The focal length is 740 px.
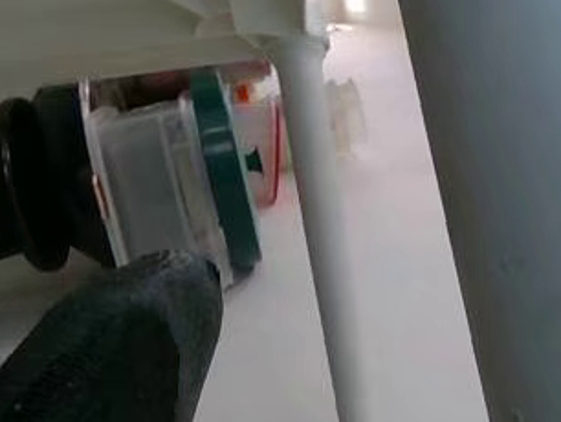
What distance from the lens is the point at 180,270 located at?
0.096 meters

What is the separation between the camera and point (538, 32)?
6.5 centimetres

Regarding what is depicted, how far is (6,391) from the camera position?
0.230 ft

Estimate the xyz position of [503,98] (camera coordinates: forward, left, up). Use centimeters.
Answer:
(6.6, -2.1, 1.0)

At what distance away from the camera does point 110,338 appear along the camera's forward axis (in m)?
0.076

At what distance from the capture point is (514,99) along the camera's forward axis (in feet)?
0.216

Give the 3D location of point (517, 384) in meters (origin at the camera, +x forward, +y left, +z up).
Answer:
(0.069, -0.023, -0.017)

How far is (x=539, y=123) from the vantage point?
6.5 centimetres

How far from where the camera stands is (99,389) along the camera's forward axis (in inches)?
2.82

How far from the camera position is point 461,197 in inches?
2.79

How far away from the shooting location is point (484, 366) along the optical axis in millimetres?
73

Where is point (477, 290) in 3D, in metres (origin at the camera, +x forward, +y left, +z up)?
(0.072, -0.019, -0.008)

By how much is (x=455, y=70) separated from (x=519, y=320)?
0.080ft
